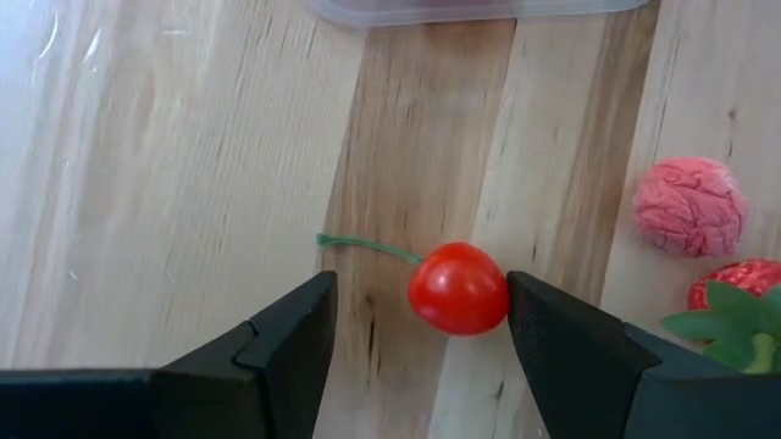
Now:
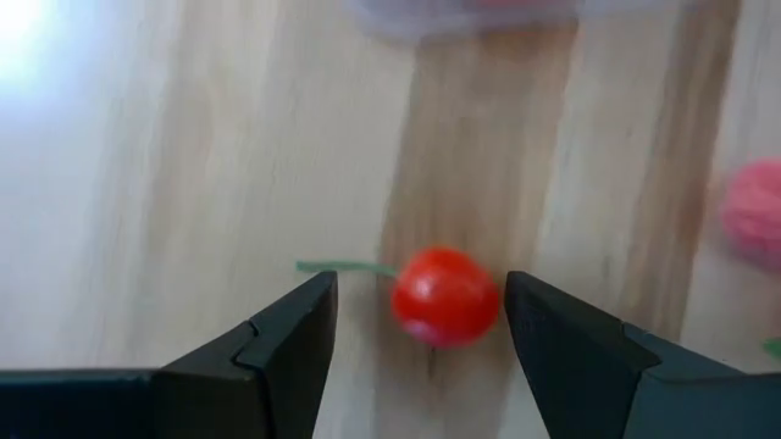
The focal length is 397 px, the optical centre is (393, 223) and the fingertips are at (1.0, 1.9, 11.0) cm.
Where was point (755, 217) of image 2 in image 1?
[662, 211]
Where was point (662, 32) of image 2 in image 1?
[590, 37]
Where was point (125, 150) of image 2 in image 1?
[60, 118]
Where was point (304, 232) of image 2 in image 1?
[248, 213]
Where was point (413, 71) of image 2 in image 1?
[361, 59]
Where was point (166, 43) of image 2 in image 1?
[109, 6]
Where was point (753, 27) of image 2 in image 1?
[666, 38]
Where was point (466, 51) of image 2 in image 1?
[413, 43]
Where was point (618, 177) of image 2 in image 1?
[547, 171]
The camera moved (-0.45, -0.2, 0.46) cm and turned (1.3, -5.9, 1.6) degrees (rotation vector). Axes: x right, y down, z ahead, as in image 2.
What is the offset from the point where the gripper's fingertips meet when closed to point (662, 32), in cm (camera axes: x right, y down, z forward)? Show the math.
In image 1: (590, 37)
Lens distortion: small
With the camera's turn undone = (590, 37) rotated by (-1.3, 5.9, -1.6) degrees = (636, 31)
Disparity in x = 636 - 662 = -26 px
Pixels from centre = 636 - 393 = 243 px
Depth = (focal length · move right - pixels from centre · move ahead) / disparity = (397 · (-0.45) - 243 · 0.46) / (-26) = (-178.65 - 111.78) / (-26) = -290.43 / (-26) = 11.2 cm
Right of the camera ≈ 7.7 cm
Down from the camera ≈ -5.5 cm
From the fingertips = (right, down, depth) - fingertips = (7.7, -5.5, 11.2) - (1.0, 1.9, 11.0) = (6.7, -7.4, 0.2) cm
Between the fingers? no
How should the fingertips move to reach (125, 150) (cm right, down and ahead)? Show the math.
In image 1: (60, 118)
Lens distortion: small
With the camera's turn undone = (60, 118) rotated by (-1.3, 5.9, -1.6) degrees = (123, 143)
Disparity in y = 143 - 150 = -7 px, too small to triangulate
Estimated depth ≈ 11.7 cm
Right of the camera = (x - centre x) · depth / focal length = (125 - 393) · 11.7 / 397 = -7.9 cm
Down from the camera = (y - centre y) · depth / focal length = (150 - 223) · 11.7 / 397 = -2.2 cm
From the fingertips = (right, down, depth) - fingertips = (-7.9, -2.2, 11.7) - (1.0, 1.9, 11.0) = (-8.9, -4.1, 0.7) cm
Between the fingers? no
